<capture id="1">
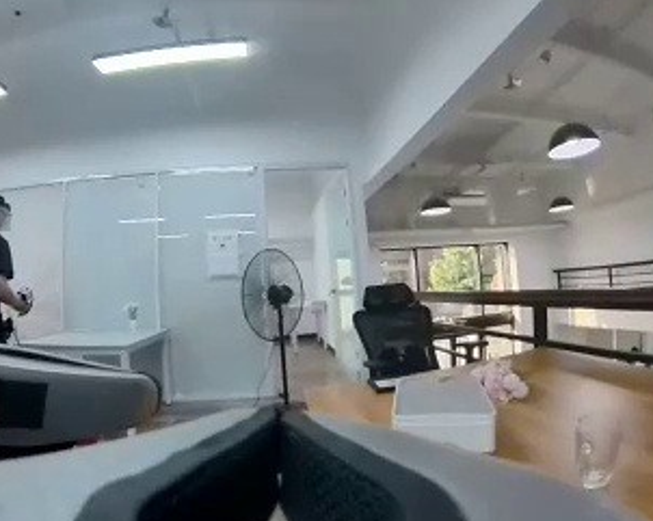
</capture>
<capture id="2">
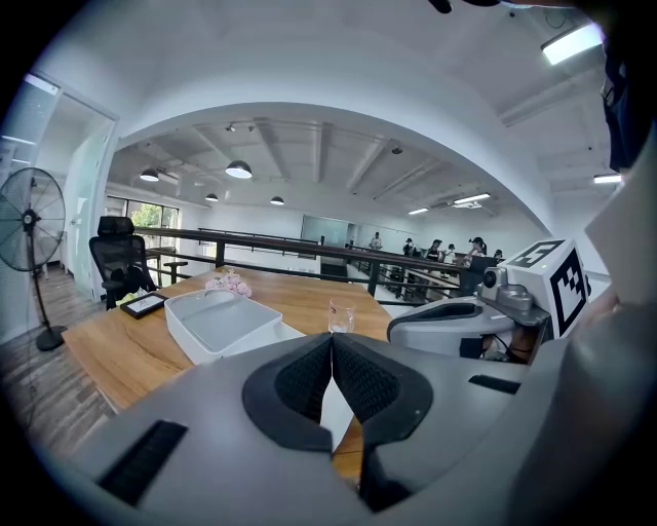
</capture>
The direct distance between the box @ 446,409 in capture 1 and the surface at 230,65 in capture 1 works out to 3.66 metres.
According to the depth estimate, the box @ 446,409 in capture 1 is 0.61 metres from the camera.
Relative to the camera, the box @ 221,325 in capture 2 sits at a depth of 0.27 metres.
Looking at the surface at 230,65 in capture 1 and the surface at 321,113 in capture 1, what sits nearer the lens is the surface at 230,65 in capture 1.
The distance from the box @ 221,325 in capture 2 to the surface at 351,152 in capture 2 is 4.56 metres.
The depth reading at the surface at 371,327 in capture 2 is 0.53 metres.
